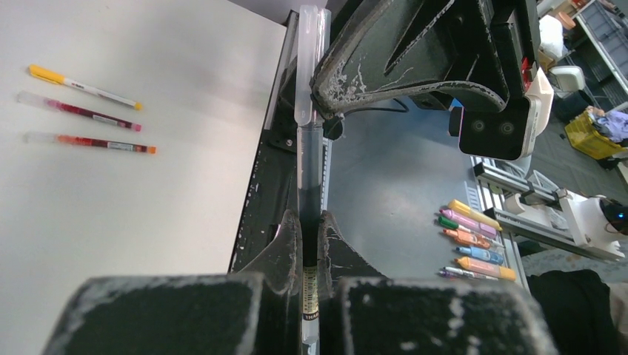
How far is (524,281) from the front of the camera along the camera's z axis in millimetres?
630

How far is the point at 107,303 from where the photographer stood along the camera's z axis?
32 millimetres

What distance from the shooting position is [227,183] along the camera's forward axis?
476 mm

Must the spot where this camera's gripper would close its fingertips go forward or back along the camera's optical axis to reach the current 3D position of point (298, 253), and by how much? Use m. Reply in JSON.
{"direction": "back", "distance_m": 0.055}

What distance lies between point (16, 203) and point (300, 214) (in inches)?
15.79

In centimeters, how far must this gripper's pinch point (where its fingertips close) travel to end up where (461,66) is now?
10.2

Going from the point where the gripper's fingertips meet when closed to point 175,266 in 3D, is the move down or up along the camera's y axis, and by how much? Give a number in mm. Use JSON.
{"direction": "down", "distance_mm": 92}

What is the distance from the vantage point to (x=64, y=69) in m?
0.455

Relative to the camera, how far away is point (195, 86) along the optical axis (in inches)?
21.13

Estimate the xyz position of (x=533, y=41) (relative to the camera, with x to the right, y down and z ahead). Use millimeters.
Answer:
(106, -67, 154)

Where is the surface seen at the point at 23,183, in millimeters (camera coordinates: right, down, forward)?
(-341, 6, 367)

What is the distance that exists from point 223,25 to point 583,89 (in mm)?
4037

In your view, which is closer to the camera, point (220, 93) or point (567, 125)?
point (220, 93)

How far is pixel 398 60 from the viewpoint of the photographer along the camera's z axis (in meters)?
0.128

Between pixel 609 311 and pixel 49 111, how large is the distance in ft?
3.892

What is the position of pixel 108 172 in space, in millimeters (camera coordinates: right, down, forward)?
(-270, -8, 412)

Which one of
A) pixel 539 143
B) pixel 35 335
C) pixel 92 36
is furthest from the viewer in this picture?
pixel 539 143

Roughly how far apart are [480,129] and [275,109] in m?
0.417

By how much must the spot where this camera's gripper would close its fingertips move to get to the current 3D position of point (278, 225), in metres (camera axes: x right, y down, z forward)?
(-0.054, 0.053, 0.324)

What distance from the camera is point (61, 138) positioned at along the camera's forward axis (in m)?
0.406

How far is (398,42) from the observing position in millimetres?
128

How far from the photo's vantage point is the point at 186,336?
30mm

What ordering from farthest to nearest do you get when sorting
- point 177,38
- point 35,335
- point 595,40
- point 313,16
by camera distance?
1. point 595,40
2. point 177,38
3. point 35,335
4. point 313,16

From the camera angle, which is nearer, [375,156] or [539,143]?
[375,156]

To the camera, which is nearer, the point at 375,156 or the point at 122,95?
the point at 122,95

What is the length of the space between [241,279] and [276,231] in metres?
0.442

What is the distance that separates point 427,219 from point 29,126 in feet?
2.070
